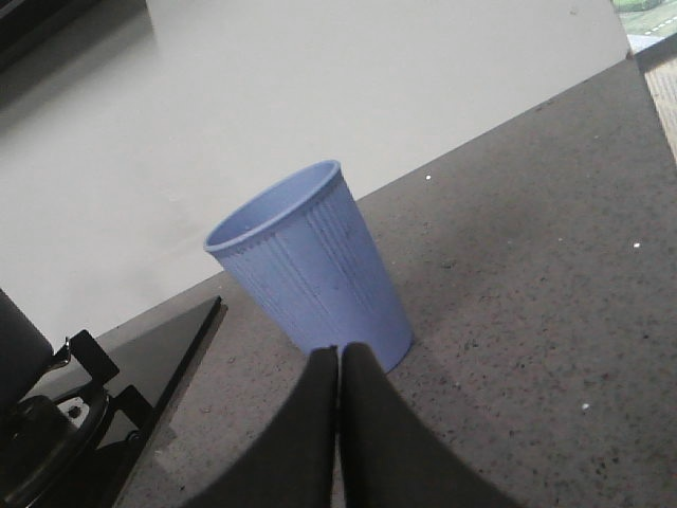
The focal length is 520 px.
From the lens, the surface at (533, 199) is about 36.0cm away.
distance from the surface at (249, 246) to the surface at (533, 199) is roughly 21.8cm
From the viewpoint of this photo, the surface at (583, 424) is 18.7cm away.
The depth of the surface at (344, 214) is 24.8cm.
